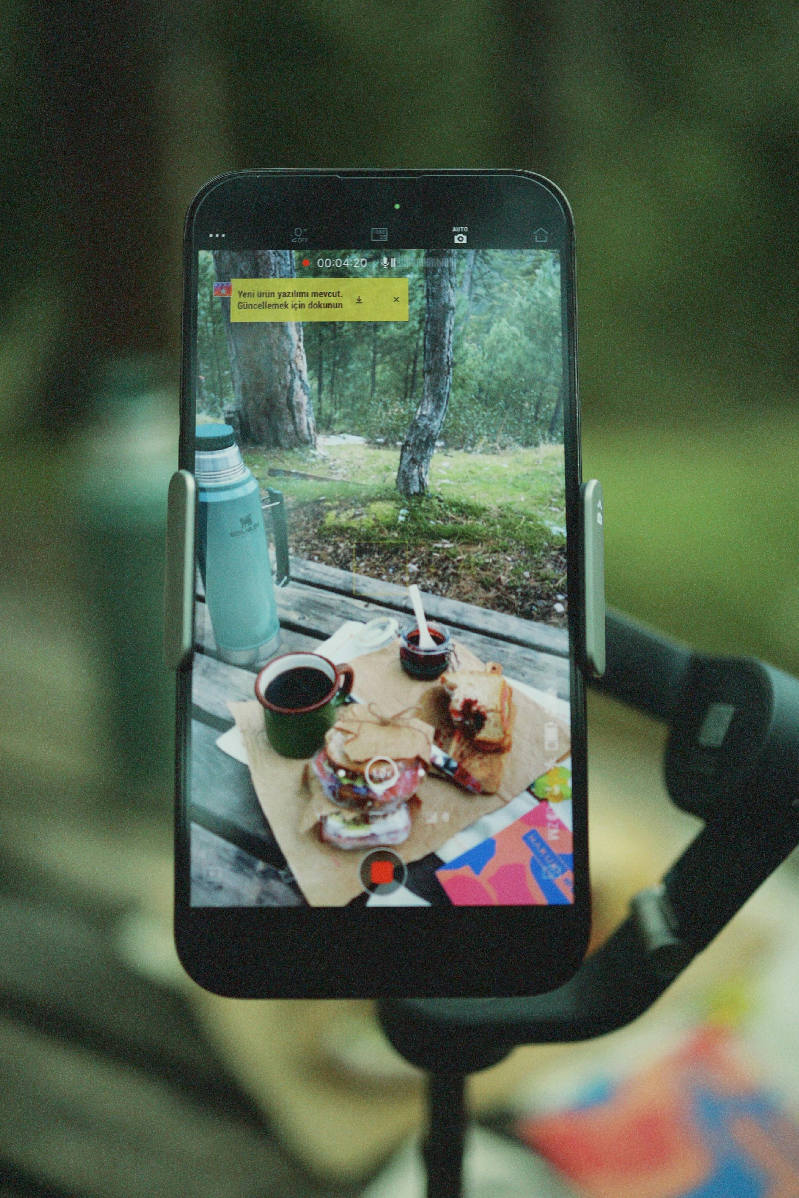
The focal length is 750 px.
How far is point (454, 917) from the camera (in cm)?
13.2
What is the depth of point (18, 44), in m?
0.177
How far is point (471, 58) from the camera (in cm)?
17.7
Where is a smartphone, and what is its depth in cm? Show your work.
Pixel: (377, 583)
Opposite edges: (377, 170), (383, 991)
Size in the image = √((383 - 377)² + (991 - 170)²) = 821 px
Actual size ≈ 14.8 cm
Distance from the camera = focal length × actual size / size in the image = 750 × 14.8 / 821 = 13.5 cm
